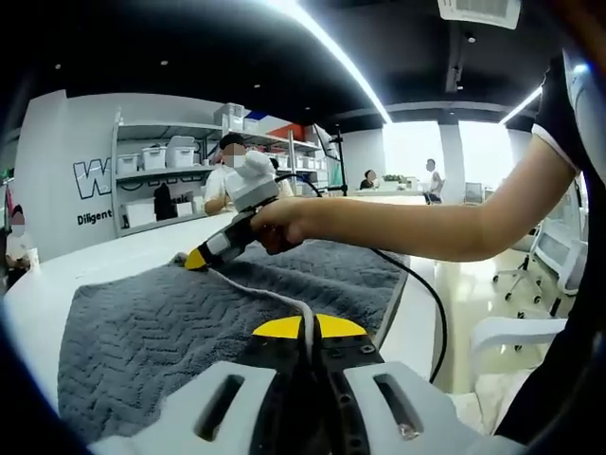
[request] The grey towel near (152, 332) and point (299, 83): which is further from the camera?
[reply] That would be point (299, 83).
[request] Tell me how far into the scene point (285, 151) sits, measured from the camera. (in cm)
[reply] Approximately 392.1 centimetres.
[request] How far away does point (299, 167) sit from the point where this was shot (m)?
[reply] It's about 3.937 metres away.
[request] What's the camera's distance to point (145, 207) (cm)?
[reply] Estimated at 174.0 centimetres.
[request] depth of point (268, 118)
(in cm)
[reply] That's 383.6 centimetres.
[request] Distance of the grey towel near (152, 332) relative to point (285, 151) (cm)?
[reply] Best guess: 415.4 centimetres.
